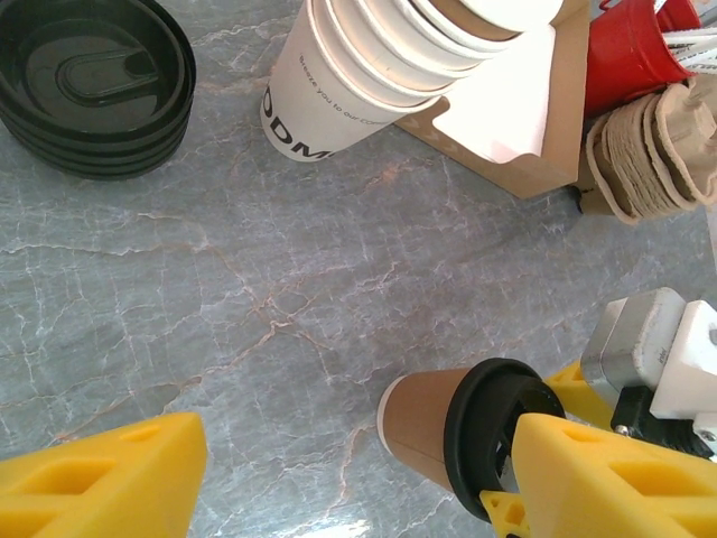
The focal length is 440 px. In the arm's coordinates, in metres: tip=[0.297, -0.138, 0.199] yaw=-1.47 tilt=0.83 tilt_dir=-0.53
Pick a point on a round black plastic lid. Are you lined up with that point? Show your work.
Round black plastic lid: pixel (95, 72)
Going straight down, the gripper lands at: (185, 385)
Gap right in the image ≈ -0.059 m
Gap up in the image ≈ 0.154 m
Image right, in the arm's axes = (cos(yaw), sin(yaw)) = (cos(-1.47), sin(-1.47)) = (0.101, -0.995)
Image up, in the arm's axes = (-sin(yaw), cos(yaw)) = (0.995, 0.101)
Move = gap right · image right + gap up · image up = -0.059 · (0.101, -0.995) + 0.154 · (0.995, 0.101) = (0.147, 0.074) m
New position = tip + move = (0.297, -0.138) + (0.147, 0.074) = (0.444, -0.064) m
Length of the move = √(0.147² + 0.074²) = 0.165 m
Lined up (within 0.02 m)? 0.165 ≥ 0.02, so no
